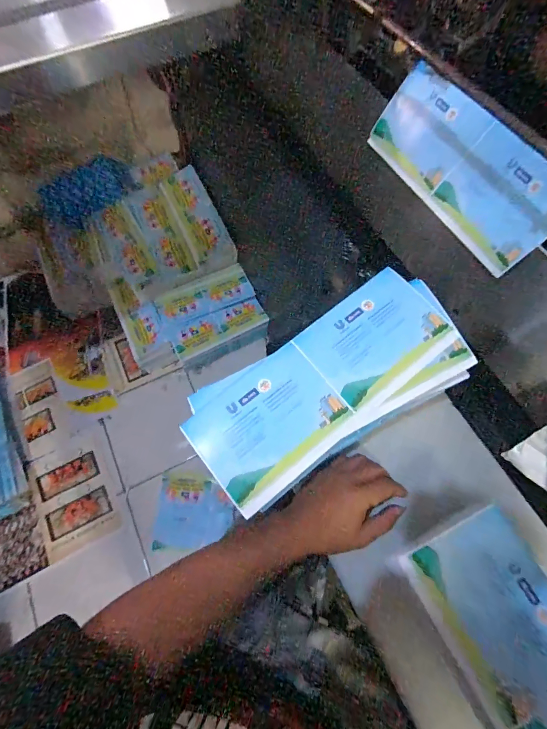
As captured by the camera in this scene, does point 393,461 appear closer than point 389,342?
No

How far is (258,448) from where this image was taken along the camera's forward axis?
0.371m

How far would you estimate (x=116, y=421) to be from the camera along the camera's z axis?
117.0cm

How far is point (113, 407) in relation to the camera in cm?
118.8

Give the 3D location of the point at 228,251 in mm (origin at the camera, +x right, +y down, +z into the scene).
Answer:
(-145, -369, 1151)

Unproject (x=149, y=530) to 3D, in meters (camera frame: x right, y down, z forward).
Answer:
(-0.364, 0.491, 1.051)

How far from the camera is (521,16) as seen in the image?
39.6cm

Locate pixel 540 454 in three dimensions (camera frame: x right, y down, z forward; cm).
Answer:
(36.7, 12.3, 49.0)

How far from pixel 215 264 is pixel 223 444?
0.884m

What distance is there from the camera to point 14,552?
40.00 inches

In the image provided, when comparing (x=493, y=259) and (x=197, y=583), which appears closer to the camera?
(x=197, y=583)

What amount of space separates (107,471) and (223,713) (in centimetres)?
89.4

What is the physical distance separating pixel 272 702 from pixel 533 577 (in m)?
0.285

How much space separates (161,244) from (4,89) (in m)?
0.489

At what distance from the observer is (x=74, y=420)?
1.180 m

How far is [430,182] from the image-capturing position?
1.677ft

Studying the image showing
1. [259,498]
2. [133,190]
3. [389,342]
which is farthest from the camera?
[133,190]

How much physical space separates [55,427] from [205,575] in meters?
1.012

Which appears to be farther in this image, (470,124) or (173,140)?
(173,140)

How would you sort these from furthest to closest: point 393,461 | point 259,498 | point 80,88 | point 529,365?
point 80,88, point 529,365, point 393,461, point 259,498

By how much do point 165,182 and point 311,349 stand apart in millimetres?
1021

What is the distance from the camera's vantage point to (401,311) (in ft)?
1.332

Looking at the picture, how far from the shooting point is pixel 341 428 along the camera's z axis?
0.380 m
